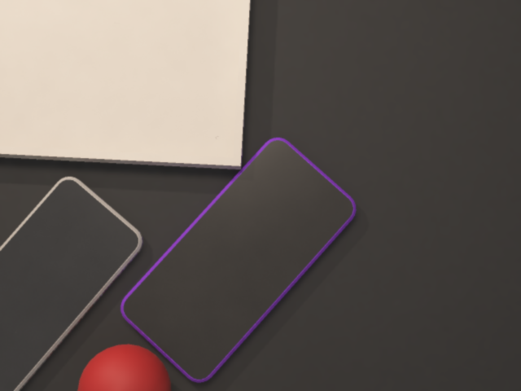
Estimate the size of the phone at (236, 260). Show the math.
Real size ≈ 15.7 cm
Endpoints: (157, 348), (319, 170)
Size in pixels = √((319 - 157)² + (348 - 170)²) = 241 px
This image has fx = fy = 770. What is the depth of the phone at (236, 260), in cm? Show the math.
Distance from the camera = focal length · real size / size in pixels = 770 · 15.7 / 241 = 50.2 cm
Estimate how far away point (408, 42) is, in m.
0.53
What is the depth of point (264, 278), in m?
0.50
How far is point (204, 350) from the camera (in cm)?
49.8
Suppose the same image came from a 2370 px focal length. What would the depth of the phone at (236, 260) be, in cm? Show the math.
Distance from the camera = focal length · real size / size in pixels = 2370 · 15.7 / 241 = 154.4 cm
